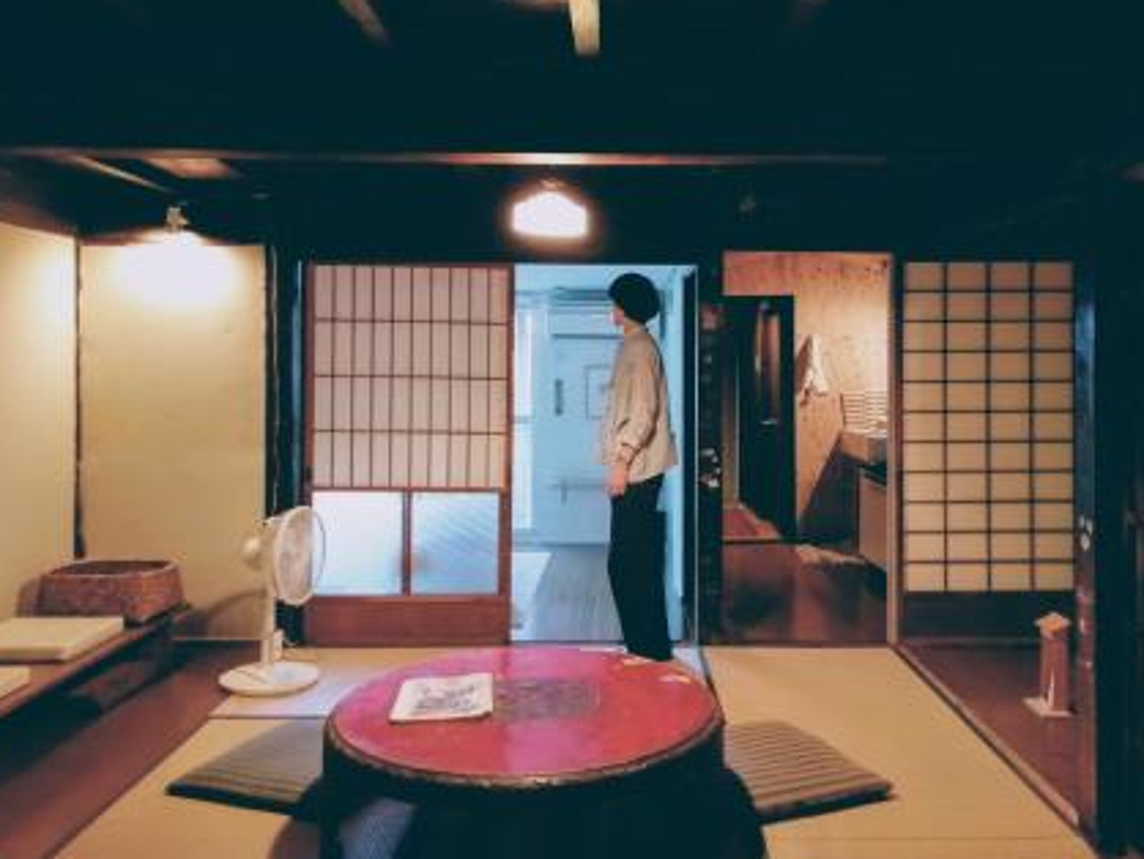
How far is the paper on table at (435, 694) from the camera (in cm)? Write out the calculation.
Opposite edges: (393, 701), (494, 695)
Physical span ~ 30.1 cm
Span in the image = sqrt((494 - 393)**2 + (701 - 695)**2) = 101 px
Focal length ~ 940 px
Depth = focal length * physical span / span in the image = 940 * 30.1 / 101 = 280.1 cm
